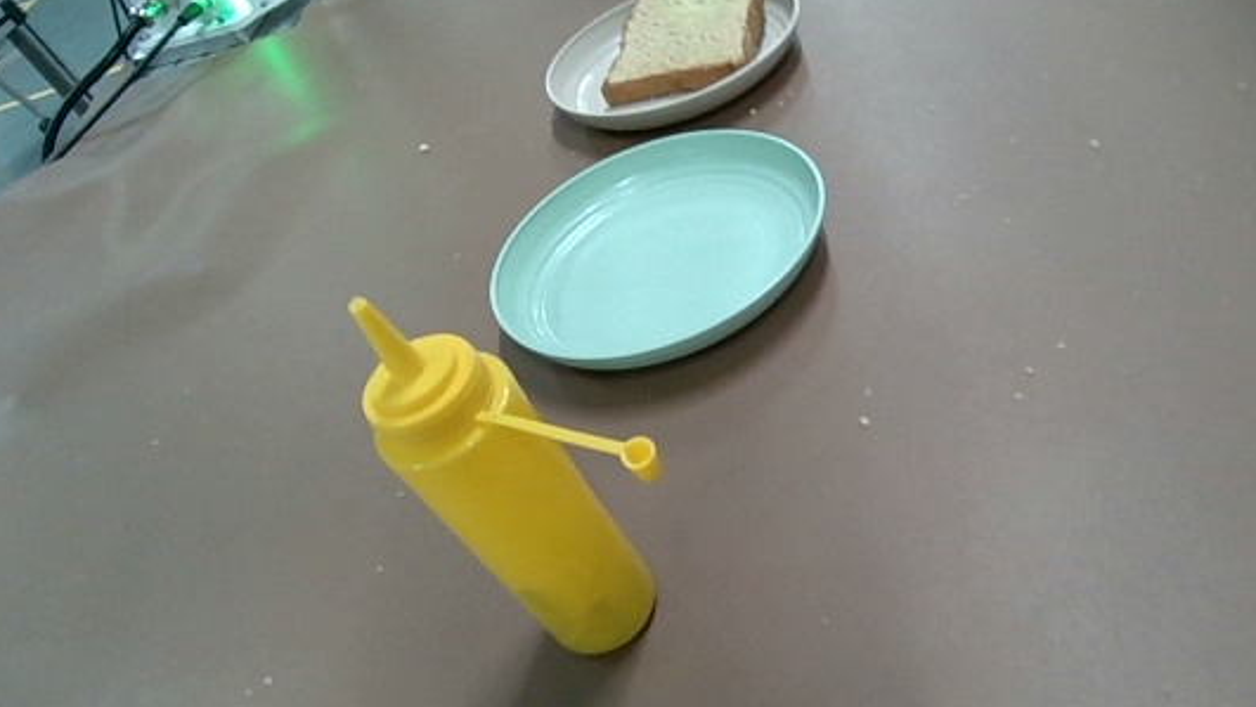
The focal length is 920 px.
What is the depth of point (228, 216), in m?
0.747
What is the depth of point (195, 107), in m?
0.941
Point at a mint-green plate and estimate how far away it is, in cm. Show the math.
Pixel: (663, 247)
Edge pixels: (504, 328), (817, 172)
Size in pixels = √((817 - 504)² + (328 - 172)²) = 350 px
True size ≈ 19.5 cm
Depth = focal length · true size / size in pixels = 920 · 19.5 / 350 = 51.3 cm
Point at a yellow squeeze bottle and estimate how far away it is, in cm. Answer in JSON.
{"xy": [457, 429], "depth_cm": 26.4}
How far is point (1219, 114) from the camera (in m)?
0.493
